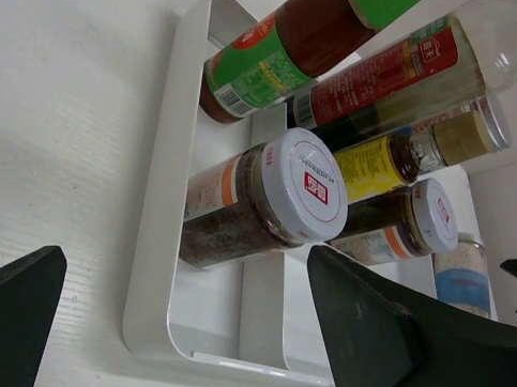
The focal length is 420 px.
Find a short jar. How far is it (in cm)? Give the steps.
Pixel: (275, 197)
Edge pixels: (246, 150), (269, 251)
Apparent size = sqrt((269 - 246)**2 + (251 - 150)**2) = 104 px
Physical size ~ 5.5 cm
Depth = focal length * physical size / apparent size = 420 * 5.5 / 104 = 22.2 cm
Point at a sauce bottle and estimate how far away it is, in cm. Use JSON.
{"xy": [316, 29], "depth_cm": 25.0}
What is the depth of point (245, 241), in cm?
22.6
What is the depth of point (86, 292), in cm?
22.1
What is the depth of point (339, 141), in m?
0.34
